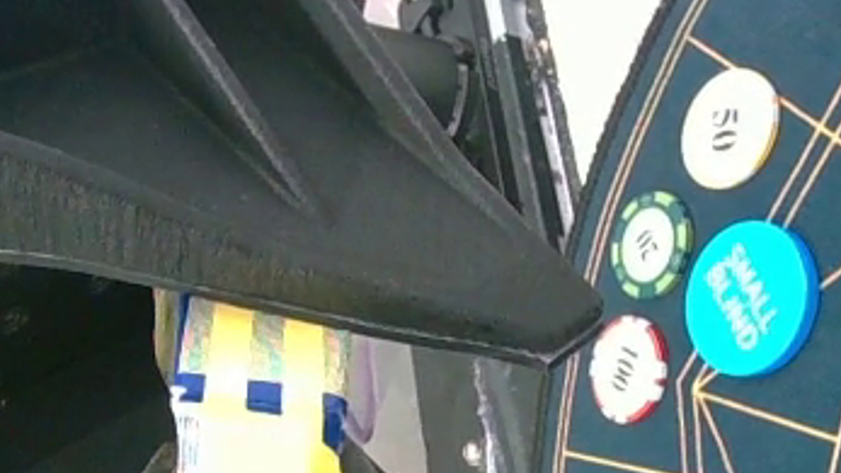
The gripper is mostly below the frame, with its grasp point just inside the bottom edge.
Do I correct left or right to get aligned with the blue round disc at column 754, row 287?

right

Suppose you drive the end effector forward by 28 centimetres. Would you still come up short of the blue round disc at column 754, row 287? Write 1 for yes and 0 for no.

0

